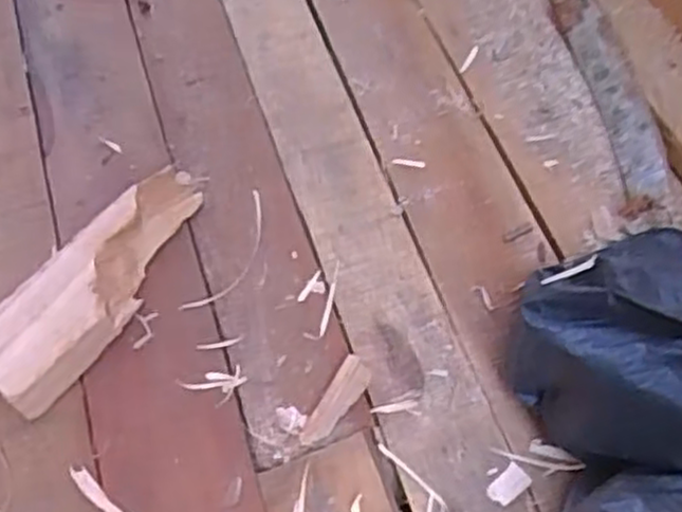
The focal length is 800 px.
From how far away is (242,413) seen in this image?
506 mm

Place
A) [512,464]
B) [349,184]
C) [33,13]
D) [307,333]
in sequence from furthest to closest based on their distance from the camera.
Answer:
[33,13]
[349,184]
[307,333]
[512,464]

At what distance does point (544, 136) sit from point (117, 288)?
32.7 cm

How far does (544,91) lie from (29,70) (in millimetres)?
411

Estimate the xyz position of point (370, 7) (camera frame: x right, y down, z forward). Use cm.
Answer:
(2.6, -21.4, 69.4)

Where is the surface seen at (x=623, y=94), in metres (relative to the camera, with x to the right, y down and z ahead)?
(0.211, -0.120, 0.593)

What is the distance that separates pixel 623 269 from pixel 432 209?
15.4 centimetres

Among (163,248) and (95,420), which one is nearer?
(95,420)

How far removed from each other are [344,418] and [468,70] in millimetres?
309

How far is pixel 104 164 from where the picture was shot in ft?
1.976

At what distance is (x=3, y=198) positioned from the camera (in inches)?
23.30

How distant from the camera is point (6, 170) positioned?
604mm

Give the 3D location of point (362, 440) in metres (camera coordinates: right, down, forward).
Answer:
(0.013, 0.111, 0.486)

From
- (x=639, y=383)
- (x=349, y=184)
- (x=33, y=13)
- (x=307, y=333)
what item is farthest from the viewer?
(x=33, y=13)

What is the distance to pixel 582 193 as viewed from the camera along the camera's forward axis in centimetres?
57.8

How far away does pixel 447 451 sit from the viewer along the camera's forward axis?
47.7cm

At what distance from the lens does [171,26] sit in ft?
2.243

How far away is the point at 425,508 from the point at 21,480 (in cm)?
23.6

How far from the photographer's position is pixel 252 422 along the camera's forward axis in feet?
1.645

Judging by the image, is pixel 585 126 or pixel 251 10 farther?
pixel 251 10

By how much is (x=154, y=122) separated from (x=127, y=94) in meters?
0.039

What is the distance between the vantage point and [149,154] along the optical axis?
1.984ft

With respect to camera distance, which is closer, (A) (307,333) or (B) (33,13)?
(A) (307,333)
